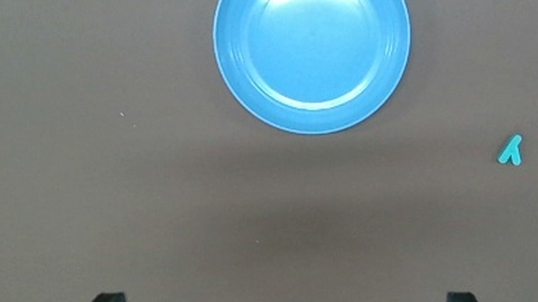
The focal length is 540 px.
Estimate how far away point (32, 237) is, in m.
0.602
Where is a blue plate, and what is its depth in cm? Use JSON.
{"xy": [310, 24], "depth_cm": 55.7}
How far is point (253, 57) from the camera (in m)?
0.561
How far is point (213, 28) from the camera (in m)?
0.540
